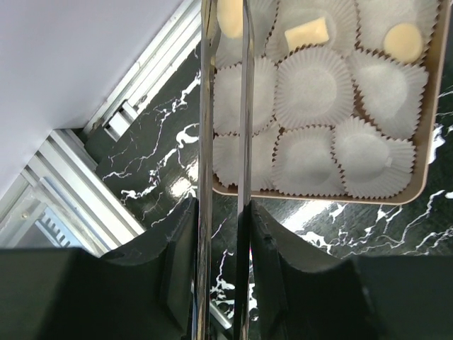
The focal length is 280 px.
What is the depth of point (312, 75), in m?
0.244
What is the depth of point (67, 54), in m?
0.274
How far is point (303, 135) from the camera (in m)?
0.257
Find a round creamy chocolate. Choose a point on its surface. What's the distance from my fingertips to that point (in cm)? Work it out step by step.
Where the fingertips would meet: pixel (223, 208), depth ≈ 14.9 cm
Round creamy chocolate: pixel (403, 42), depth ≈ 21.9 cm
Forward = object depth − fingertip depth = 21.9 − 14.9 = 7.0 cm
Right of the fingertips ≈ 14.4 cm
Down from the fingertips ≈ -12.4 cm
Distance = √(forward² + right² + down²) = √(7.0² + 14.4² + (-12.4)²) = 20.3 cm
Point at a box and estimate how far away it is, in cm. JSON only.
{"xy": [422, 139], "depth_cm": 22.2}
